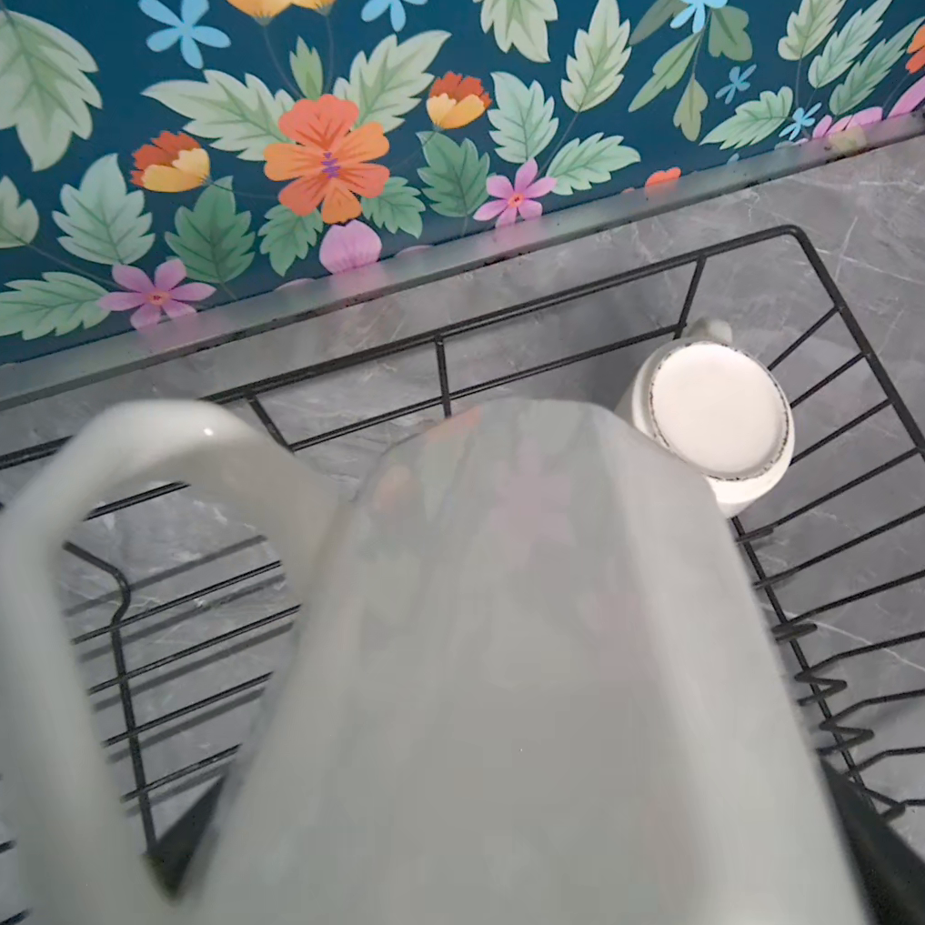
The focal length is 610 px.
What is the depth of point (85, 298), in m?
0.36
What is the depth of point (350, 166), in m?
0.36
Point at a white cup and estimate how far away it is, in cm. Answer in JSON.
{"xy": [707, 400], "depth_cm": 29.4}
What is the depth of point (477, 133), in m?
0.38
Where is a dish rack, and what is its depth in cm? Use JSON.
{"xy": [846, 570], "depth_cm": 38.8}
